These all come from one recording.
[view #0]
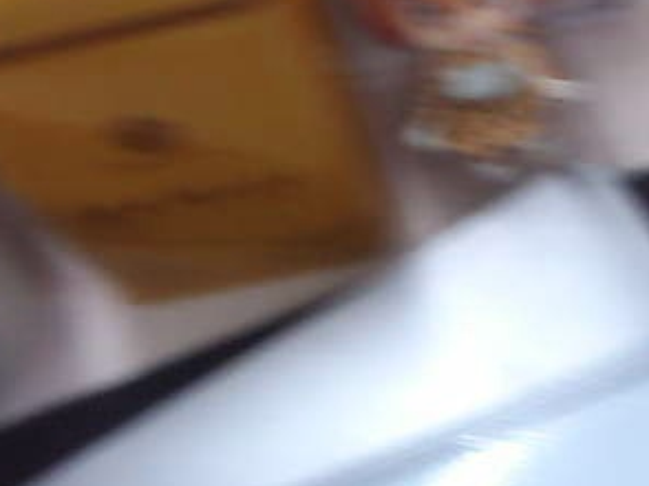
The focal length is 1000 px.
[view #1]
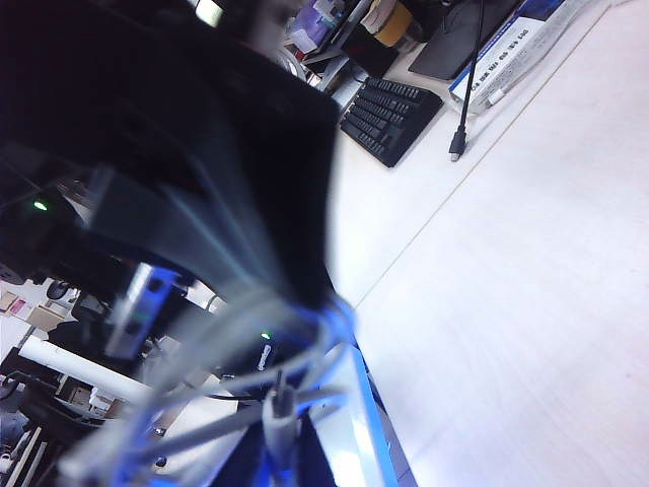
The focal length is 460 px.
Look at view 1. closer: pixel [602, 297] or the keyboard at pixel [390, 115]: Pixel [602, 297]
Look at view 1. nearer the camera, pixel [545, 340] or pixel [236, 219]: Pixel [236, 219]
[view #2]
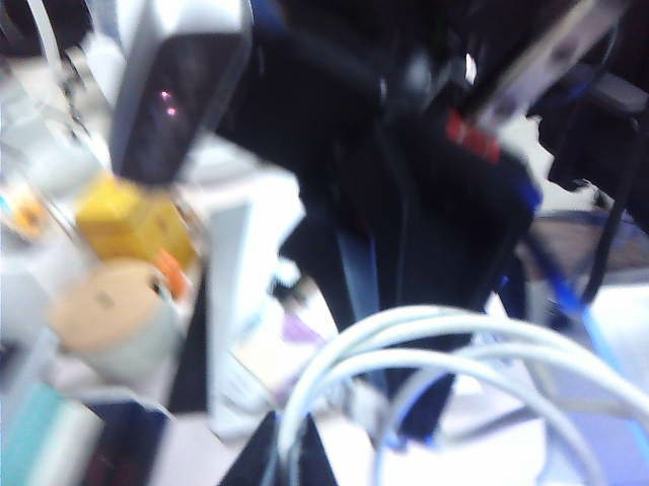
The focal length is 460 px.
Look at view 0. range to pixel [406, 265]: 27.1 cm
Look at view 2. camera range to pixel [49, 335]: 36.8 cm
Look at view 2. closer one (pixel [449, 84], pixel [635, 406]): Pixel [635, 406]
